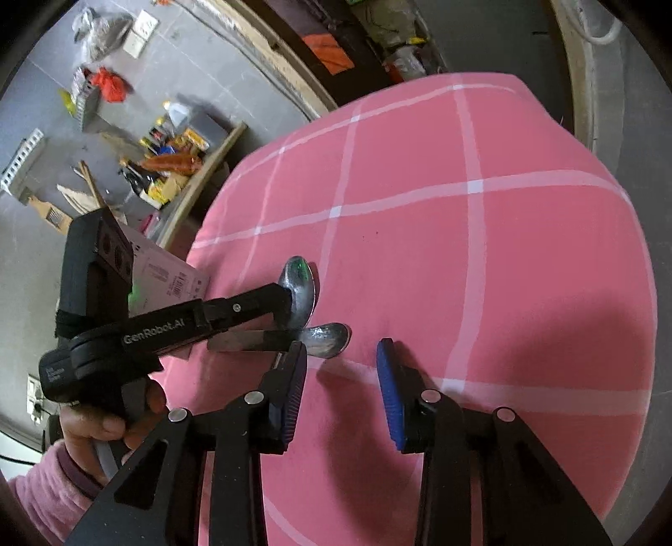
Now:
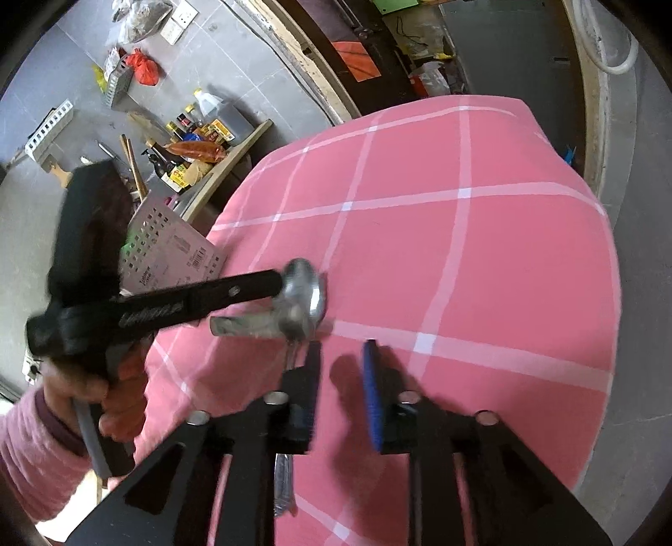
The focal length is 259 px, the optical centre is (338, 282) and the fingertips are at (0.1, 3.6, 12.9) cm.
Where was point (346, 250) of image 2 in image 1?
[341, 265]
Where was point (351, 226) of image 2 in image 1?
[343, 236]
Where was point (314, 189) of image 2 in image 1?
[296, 195]
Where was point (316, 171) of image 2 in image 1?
[296, 174]
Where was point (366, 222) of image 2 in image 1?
[360, 230]
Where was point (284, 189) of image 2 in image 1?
[263, 197]
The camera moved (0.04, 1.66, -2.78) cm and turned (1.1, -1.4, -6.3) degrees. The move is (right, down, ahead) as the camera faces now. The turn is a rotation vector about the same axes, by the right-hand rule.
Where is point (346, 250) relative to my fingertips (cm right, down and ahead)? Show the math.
Match in image 1: (341, 265)
Lens distortion: small
Corrected for the turn = (341, 265) rotated by (-1.1, 1.4, 6.3) degrees = (349, 271)
Shift in y = 271 − 250 = 21 px
Pixels from centre = 271 − 282 = -11 px
Depth = (focal length × move down − pixels from centre × move ahead) / shift = (259 × 1.66 − (-11) × (-2.78)) / 21 = (429.94 − 30.58) / 21 = 399.36 / 21 = 19.0 cm
Right of the camera = (x − centre x) × depth / focal length = (346 − 338) × 19.0 / 259 = 0.6 cm
Down from the camera = (y − centre y) × depth / focal length = (250 − 282) × 19.0 / 259 = -2.3 cm
From the fingertips = (right, down, depth) − fingertips = (0.6, -2.3, 19.0) − (0.1, 3.6, 12.9) = (0.5, -5.9, 6.1) cm
If I closed now, would that point be between the fingertips? no
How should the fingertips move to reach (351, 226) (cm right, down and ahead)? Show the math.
Match in image 1: (343, 236)
Lens distortion: small
Corrected for the turn = (343, 236) rotated by (-1.1, 1.4, 6.3) degrees = (354, 242)
Shift in y = 242 − 226 = 16 px
Pixels from centre = 242 − 282 = -40 px
Depth = (focal length × move down − pixels from centre × move ahead) / shift = (259 × 1.66 − (-40) × (-2.78)) / 16 = (429.94 − 111.2) / 16 = 318.74 / 16 = 19.9 cm
Right of the camera = (x − centre x) × depth / focal length = (351 − 338) × 19.9 / 259 = 1.0 cm
Down from the camera = (y − centre y) × depth / focal length = (226 − 282) × 19.9 / 259 = -4.3 cm
From the fingertips = (right, down, depth) − fingertips = (1.0, -4.3, 19.9) − (0.1, 3.6, 12.9) = (0.9, -7.9, 7.0) cm
If I closed now, would that point be between the fingertips? no
